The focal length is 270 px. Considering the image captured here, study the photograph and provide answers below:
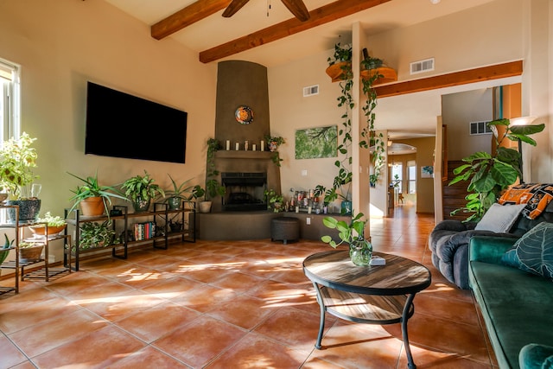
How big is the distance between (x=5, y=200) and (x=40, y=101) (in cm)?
124

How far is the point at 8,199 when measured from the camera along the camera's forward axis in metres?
2.82

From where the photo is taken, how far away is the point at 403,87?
4.82m

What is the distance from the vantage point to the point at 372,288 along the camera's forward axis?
145 cm

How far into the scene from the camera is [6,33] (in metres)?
2.88

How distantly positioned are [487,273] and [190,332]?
6.53 feet

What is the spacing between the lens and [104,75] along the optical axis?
12.4ft

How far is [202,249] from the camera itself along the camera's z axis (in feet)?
13.8

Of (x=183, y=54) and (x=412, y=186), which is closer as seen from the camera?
(x=183, y=54)

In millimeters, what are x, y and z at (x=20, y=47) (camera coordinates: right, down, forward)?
(-2837, -1512, 2975)

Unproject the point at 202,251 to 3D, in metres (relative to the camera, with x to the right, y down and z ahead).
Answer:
(-1.11, 1.01, 4.04)

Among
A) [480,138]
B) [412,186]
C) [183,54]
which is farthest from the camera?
[412,186]

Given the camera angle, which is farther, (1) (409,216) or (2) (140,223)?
(1) (409,216)

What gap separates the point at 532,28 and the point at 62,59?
237 inches

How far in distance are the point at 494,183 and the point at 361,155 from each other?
68.6 inches

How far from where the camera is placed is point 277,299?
7.80 feet

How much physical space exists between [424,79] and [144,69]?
4.67 m

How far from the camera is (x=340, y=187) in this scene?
486 centimetres

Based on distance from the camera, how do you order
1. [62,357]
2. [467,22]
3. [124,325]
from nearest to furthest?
[62,357]
[124,325]
[467,22]

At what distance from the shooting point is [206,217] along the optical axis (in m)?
4.91

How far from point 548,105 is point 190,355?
16.1 feet

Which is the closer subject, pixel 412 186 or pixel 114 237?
pixel 114 237

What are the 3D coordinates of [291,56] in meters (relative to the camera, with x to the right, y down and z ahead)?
(0.30, -2.53, 5.30)
